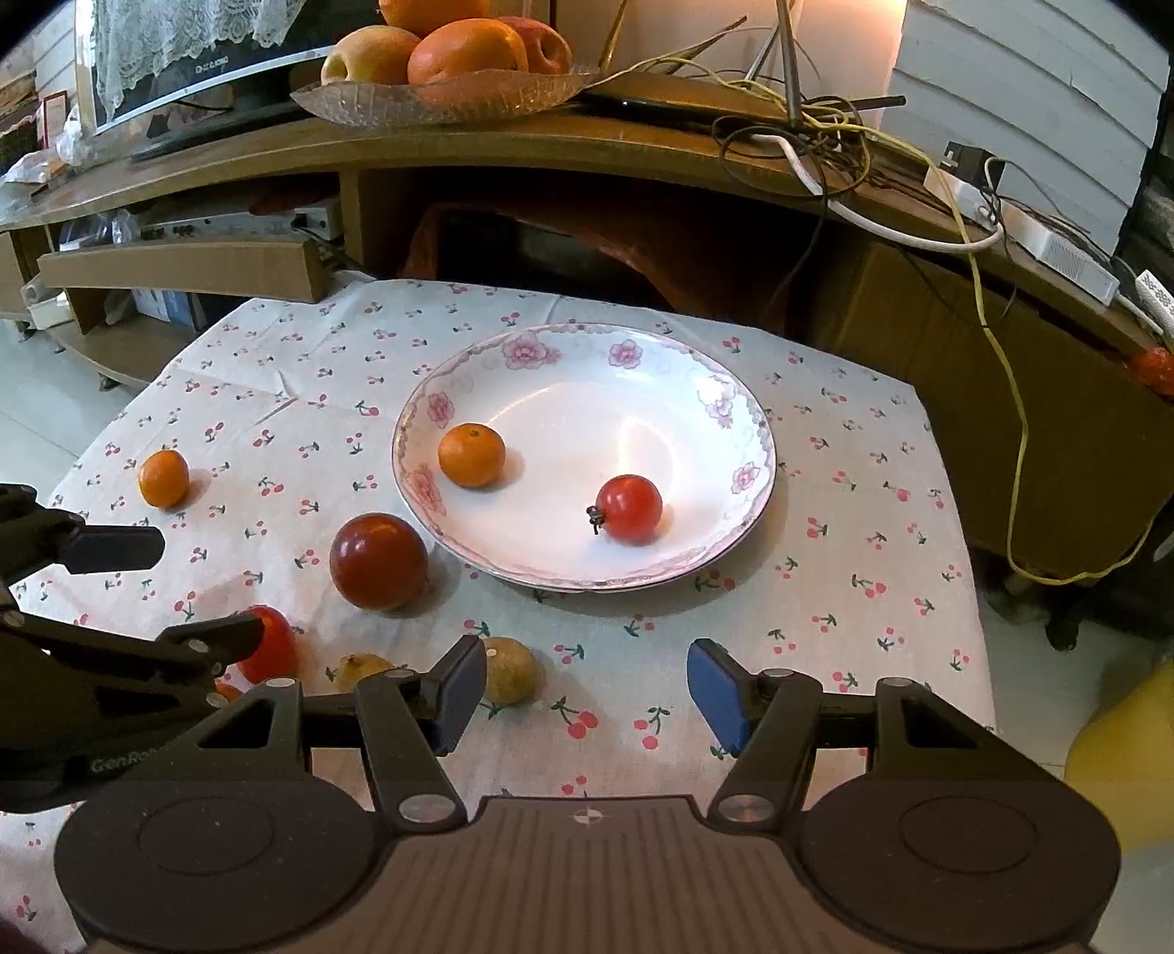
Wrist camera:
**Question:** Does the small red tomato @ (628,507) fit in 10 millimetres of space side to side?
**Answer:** no

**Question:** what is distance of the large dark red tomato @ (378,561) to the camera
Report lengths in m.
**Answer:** roughly 0.20 metres

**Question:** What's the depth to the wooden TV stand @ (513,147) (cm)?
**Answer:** roughly 30 centimetres

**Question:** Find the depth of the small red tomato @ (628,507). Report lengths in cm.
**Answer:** roughly 23 centimetres

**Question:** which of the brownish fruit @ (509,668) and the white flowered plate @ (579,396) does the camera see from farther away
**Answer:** the white flowered plate

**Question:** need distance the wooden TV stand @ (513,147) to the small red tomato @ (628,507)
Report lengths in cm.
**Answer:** roughly 26 centimetres

